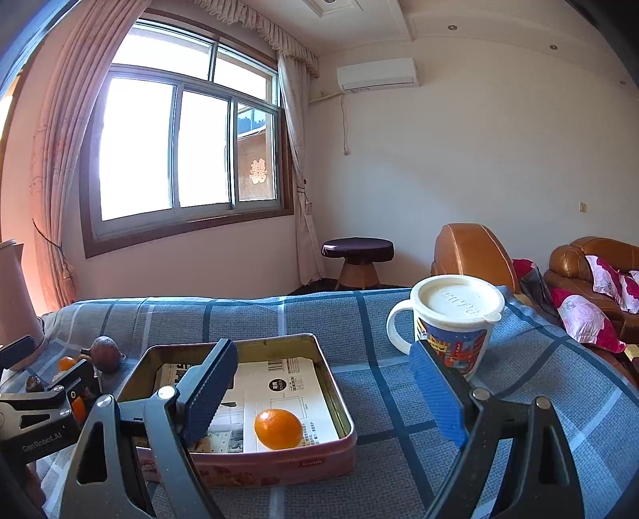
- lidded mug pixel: (455, 323)
